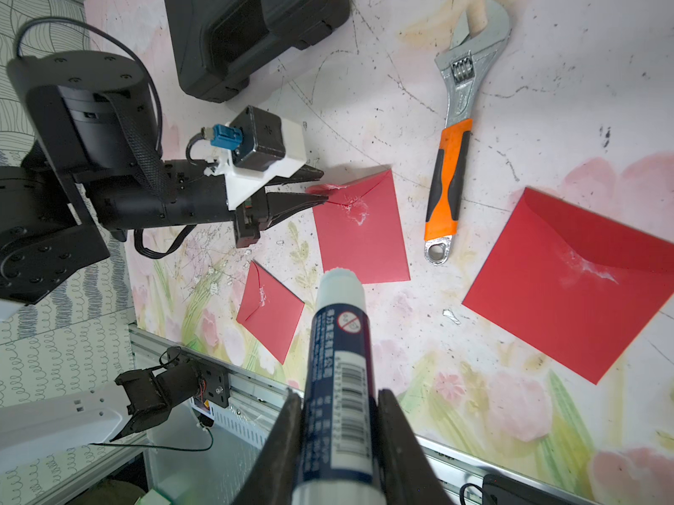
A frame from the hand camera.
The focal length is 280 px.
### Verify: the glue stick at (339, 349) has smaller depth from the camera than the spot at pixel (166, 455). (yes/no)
Yes

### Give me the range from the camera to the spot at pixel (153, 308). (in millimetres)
I'd estimate 642 mm.

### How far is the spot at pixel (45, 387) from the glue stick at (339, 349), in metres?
Approximately 0.84 m.

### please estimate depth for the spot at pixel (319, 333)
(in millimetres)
The spot at pixel (319, 333) sits about 104 mm away.

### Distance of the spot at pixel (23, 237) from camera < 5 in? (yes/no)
No

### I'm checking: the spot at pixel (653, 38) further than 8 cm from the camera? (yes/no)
Yes

